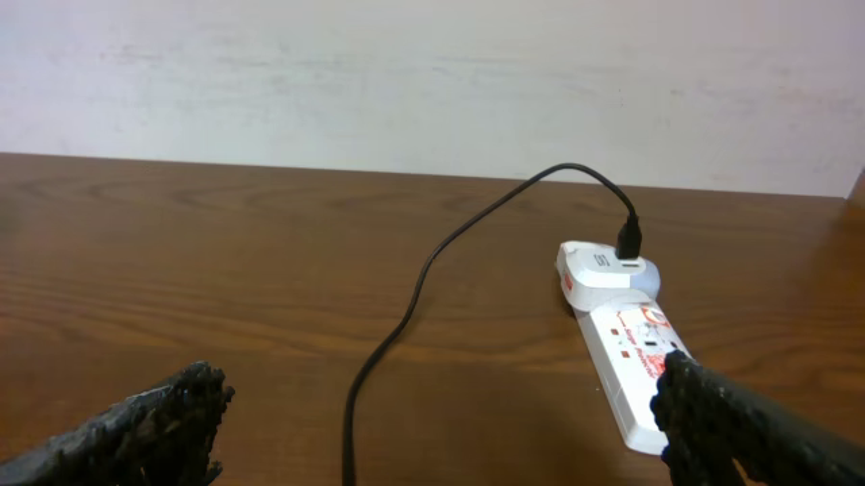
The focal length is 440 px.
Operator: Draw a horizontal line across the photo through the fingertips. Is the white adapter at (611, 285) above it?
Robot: Yes.
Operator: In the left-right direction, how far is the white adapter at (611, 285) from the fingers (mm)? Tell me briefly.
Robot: Looks like 137 mm to the right.
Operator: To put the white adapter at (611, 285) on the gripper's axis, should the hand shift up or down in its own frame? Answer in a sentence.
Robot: Move down.
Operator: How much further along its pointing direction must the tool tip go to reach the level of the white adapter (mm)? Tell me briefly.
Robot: About 217 mm.
